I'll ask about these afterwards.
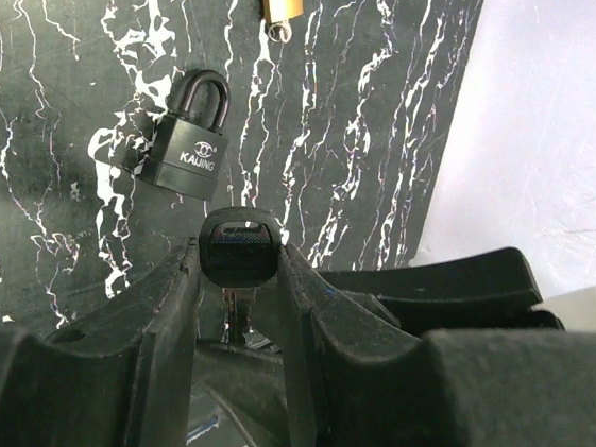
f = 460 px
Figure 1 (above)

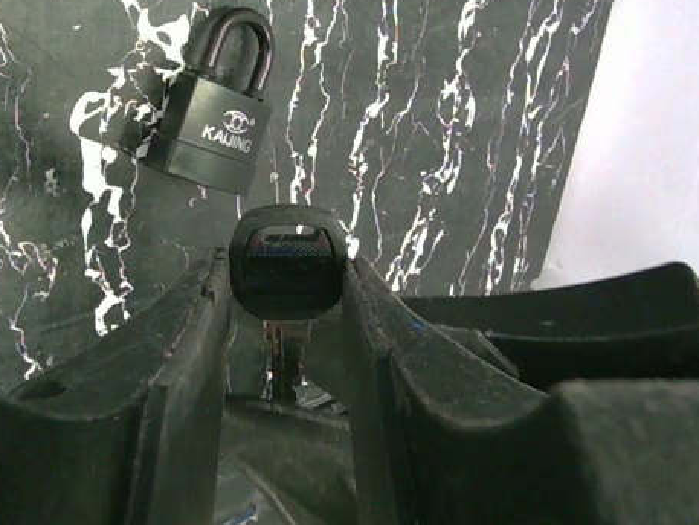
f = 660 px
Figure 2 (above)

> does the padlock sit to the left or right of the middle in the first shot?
Left.
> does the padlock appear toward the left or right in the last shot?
Left.
